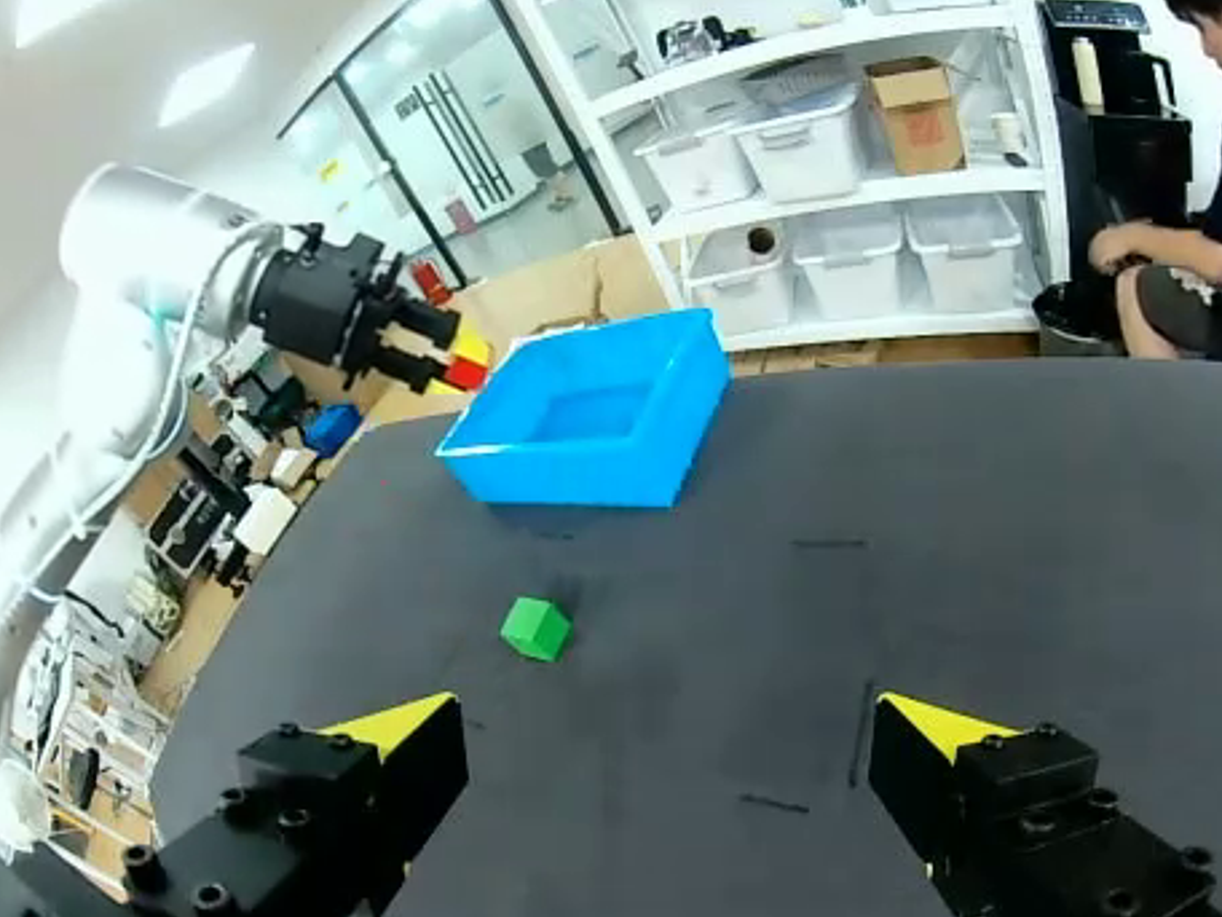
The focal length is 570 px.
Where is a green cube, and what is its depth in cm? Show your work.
Pixel: (531, 628)
Endpoints: (506, 612), (566, 642)
Size in the image = sqrt((566 - 506)**2 + (642 - 612)**2) = 67 px
Physical size ~ 4.5 cm
Depth = focal length * physical size / size in the image = 570 * 4.5 / 67 = 38.3 cm
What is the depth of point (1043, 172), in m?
0.952
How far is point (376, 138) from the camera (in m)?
2.984
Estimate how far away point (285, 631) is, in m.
0.518
